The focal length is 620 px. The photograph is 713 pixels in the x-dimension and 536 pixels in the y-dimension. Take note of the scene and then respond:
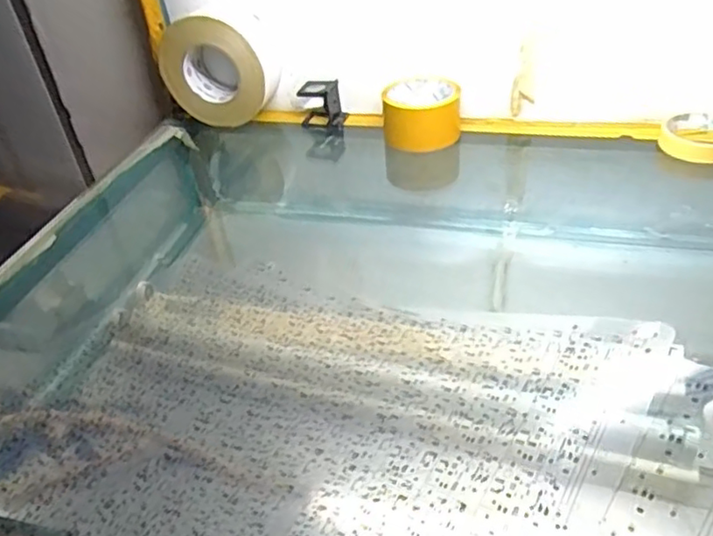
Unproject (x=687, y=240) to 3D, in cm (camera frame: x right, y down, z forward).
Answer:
(46.2, -3.8, 86.6)

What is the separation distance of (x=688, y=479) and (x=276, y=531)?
0.209 metres

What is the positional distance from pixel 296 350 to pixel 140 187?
519mm

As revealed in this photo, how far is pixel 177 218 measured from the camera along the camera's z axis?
97.5 centimetres

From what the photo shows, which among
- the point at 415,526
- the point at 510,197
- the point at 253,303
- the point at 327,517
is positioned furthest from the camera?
the point at 510,197

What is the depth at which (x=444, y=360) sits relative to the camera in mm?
369

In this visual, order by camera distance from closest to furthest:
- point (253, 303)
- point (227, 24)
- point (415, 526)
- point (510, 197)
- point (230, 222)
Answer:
1. point (415, 526)
2. point (253, 303)
3. point (227, 24)
4. point (510, 197)
5. point (230, 222)

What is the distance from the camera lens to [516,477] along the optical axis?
0.911ft

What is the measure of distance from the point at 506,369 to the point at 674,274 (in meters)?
0.580

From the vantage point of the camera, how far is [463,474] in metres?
0.294

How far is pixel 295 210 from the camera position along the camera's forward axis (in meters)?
0.989

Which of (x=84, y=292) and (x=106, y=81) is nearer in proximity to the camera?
(x=84, y=292)

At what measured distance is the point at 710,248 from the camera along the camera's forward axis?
84.6 centimetres

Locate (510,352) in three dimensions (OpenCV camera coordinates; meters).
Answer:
(0.086, 0.047, 0.342)

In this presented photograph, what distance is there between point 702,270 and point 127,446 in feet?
2.395

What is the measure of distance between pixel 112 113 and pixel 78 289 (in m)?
0.377

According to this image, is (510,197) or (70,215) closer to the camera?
(70,215)

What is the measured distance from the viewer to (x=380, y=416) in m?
0.363

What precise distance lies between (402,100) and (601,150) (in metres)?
0.268

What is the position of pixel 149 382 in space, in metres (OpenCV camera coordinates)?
(-0.164, 0.091, 0.490)

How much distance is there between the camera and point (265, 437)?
0.409 m

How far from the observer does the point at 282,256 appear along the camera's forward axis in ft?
3.461
